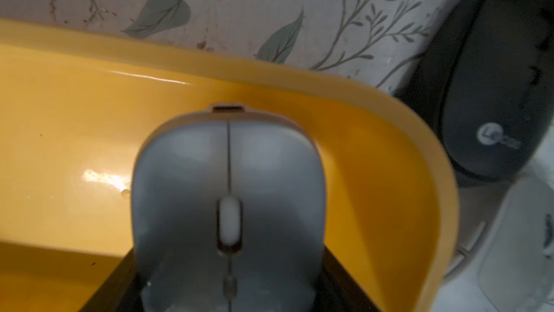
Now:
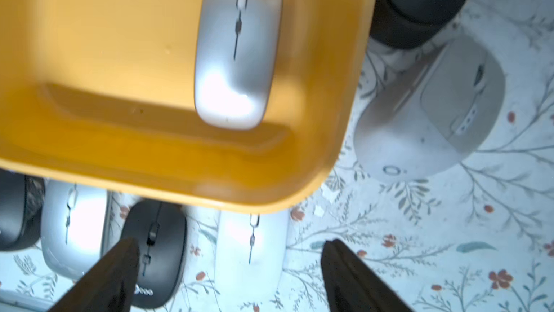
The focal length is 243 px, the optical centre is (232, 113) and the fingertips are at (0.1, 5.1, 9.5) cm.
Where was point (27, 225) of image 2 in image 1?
out of view
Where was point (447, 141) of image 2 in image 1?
out of view
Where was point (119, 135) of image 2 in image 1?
[63, 298]
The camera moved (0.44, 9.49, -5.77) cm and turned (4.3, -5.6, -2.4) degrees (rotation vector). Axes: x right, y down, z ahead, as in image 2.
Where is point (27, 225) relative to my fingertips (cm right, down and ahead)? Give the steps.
In image 1: out of view, so can't triangulate
Depth ≈ 21.2 cm
Right of the camera ≈ -17.9 cm
Down from the camera ≈ 9.2 cm
From the fingertips = (right, down, depth) − fingertips = (-17.9, 9.2, 21.2) − (0.1, 5.1, 9.5) = (-18.0, 4.1, 11.7) cm
Is that point where the fingertips would close? no
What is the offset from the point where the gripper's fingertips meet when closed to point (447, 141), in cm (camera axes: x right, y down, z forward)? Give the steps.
In image 1: out of view, so can't triangulate
Depth ≈ 15.7 cm
Right of the camera = (x − centre x) × depth / focal length = (447 − 232) × 15.7 / 243 = 13.9 cm
Down from the camera = (y − centre y) × depth / focal length = (141 − 113) × 15.7 / 243 = 1.8 cm
From the fingertips = (right, down, depth) − fingertips = (13.9, 1.8, 15.7) − (0.1, 5.1, 9.5) = (13.8, -3.3, 6.2) cm
Is that point where the fingertips would close? no
